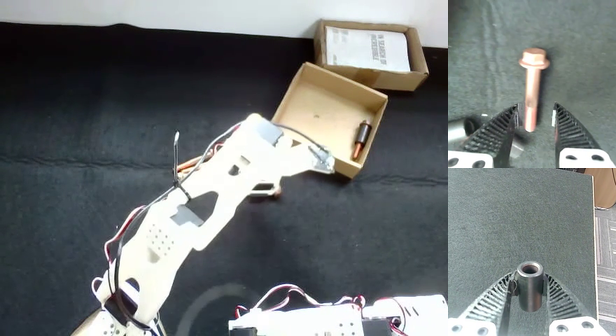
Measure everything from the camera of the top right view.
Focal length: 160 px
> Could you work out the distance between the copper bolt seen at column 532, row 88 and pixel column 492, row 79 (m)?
~0.039 m
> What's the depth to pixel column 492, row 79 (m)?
~0.150 m
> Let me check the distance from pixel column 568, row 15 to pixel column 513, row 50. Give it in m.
~0.052 m
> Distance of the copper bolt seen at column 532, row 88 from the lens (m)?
~0.142 m
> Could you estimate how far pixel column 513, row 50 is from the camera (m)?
~0.137 m
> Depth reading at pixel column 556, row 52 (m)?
~0.138 m
